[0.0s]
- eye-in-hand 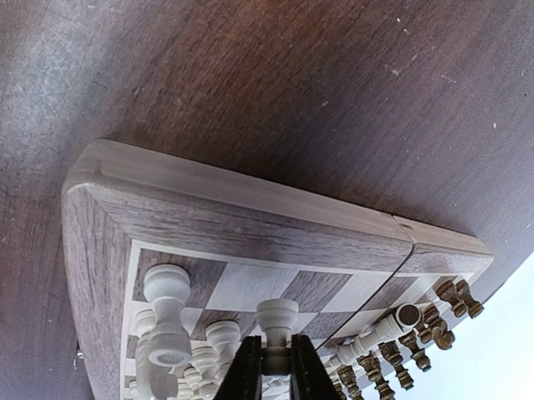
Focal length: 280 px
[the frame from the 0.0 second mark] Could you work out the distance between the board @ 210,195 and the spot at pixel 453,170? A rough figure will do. 14 cm
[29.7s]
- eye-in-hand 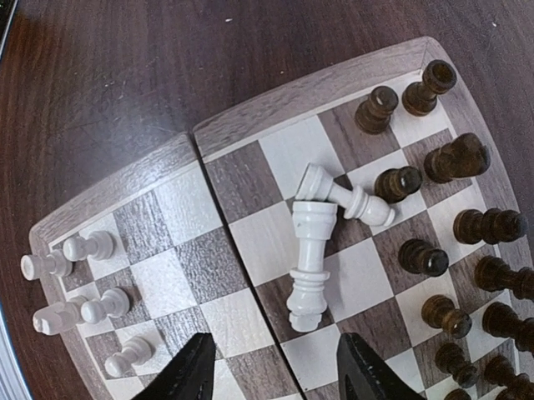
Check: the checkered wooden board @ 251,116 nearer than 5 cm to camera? no
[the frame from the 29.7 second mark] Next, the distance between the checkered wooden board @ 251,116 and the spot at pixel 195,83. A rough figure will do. 6 cm
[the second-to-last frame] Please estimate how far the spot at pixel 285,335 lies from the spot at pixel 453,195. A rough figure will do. 14 cm
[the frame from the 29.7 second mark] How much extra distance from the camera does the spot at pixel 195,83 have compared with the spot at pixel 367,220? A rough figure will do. 5 cm
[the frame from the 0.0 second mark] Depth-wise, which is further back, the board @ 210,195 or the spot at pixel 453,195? the spot at pixel 453,195
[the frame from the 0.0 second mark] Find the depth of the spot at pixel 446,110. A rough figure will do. 11 cm
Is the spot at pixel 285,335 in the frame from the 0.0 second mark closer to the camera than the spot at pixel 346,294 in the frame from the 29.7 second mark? yes
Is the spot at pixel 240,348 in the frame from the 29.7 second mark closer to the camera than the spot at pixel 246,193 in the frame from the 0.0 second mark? no
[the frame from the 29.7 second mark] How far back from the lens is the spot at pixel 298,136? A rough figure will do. 13 cm
